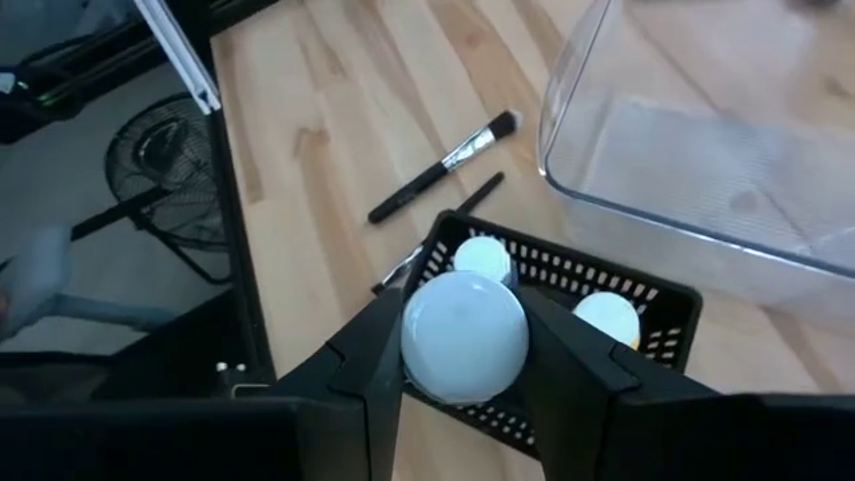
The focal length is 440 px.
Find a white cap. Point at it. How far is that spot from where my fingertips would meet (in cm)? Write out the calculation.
Where the fingertips would meet: at (469, 312), depth ~ 10.9 cm
White cap: at (462, 332), depth ~ 9.0 cm
Ahead = object depth - fingertip depth = 9.0 - 10.9 = -1.9 cm
Right of the fingertips ~ -0.3 cm
Down from the fingertips ~ 0.1 cm
Straight-line distance = sqrt(ahead**2 + right**2 + down**2) = sqrt((-1.9)**2 + (-0.3)**2 + 0.1**2) = 1.9 cm
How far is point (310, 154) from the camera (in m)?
0.392
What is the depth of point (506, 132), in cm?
34.5
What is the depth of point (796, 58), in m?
0.311
